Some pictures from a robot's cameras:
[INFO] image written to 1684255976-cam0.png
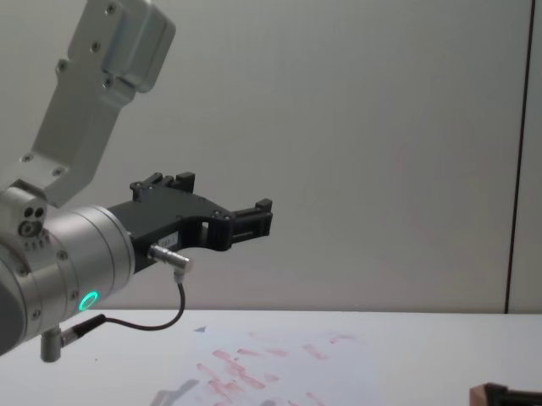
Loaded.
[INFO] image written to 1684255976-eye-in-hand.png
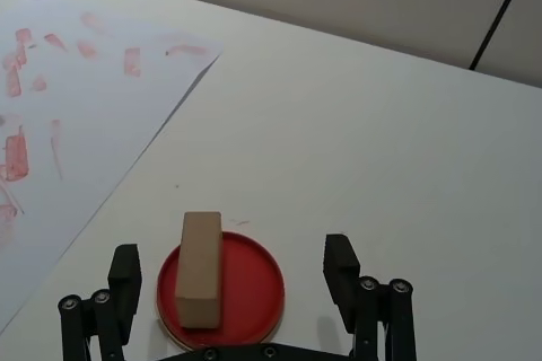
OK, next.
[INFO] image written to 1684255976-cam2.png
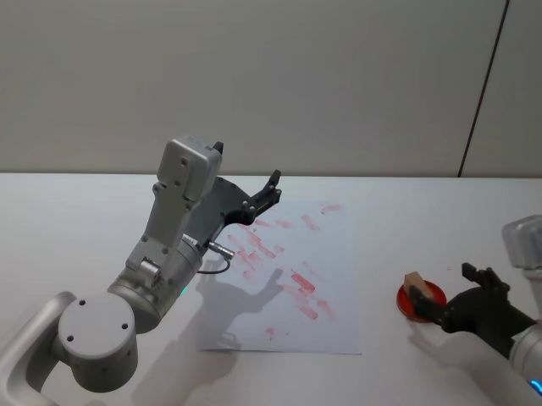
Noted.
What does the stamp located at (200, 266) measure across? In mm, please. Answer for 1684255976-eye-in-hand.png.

Around 21 millimeters.

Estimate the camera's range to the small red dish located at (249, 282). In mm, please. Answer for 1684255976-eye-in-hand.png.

Around 240 millimeters.

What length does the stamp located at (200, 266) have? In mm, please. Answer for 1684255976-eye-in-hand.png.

Around 57 millimeters.

